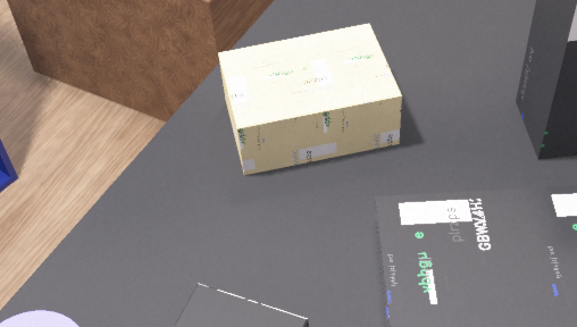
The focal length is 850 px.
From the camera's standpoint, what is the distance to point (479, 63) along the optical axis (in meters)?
0.646

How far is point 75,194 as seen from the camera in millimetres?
1748

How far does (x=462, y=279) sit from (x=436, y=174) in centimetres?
9.9

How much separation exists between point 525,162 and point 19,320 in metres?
0.342

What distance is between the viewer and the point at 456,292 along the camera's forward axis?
0.490 metres

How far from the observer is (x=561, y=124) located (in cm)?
55.3

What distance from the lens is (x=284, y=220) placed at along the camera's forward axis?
555 mm

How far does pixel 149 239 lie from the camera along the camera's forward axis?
1.809 feet

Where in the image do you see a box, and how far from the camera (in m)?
[310, 98], 0.563 m

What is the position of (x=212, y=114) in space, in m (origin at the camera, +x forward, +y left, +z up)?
(0.627, 0.056, 0.037)

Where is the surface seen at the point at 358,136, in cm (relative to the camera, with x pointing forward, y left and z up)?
(58.0, -4.7, 1.8)

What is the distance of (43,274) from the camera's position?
1.762 feet

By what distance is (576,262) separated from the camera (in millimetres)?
500
